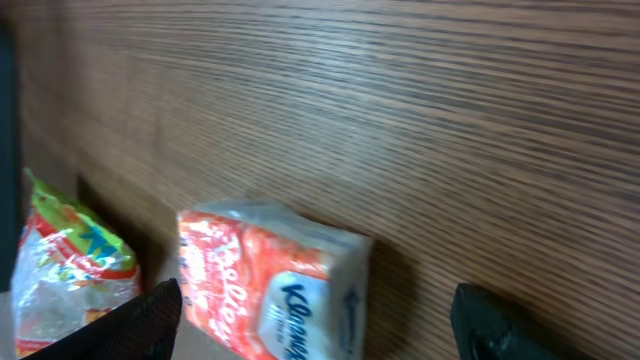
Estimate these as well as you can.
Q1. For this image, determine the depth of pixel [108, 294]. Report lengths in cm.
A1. I'd say 18.9 centimeters.

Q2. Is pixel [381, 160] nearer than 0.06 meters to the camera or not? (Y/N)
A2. N

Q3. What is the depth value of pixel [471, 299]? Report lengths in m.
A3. 0.084 meters.

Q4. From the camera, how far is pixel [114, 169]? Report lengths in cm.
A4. Roughly 22.3 centimeters.

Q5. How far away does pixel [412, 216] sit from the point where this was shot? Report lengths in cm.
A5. The camera is 10.6 centimeters from pixel [412, 216].

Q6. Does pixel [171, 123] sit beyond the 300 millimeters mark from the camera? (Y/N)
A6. N

